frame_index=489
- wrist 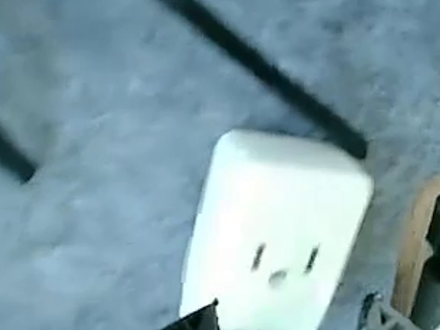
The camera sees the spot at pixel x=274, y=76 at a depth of 145 millimetres.
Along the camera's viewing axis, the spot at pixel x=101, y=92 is 142 millimetres out.
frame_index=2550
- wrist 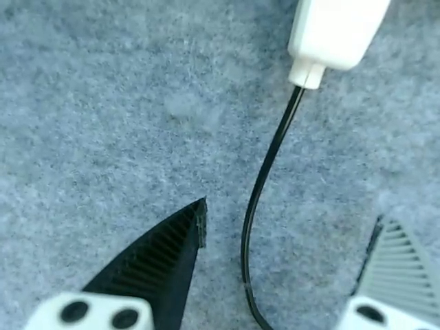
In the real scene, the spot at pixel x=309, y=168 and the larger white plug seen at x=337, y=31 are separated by 55 millimetres, point to point.
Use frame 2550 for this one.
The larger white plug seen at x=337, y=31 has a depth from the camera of 82 millimetres.
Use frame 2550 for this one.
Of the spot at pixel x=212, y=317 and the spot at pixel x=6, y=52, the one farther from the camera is the spot at pixel x=212, y=317.
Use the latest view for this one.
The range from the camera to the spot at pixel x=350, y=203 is 126 millimetres.
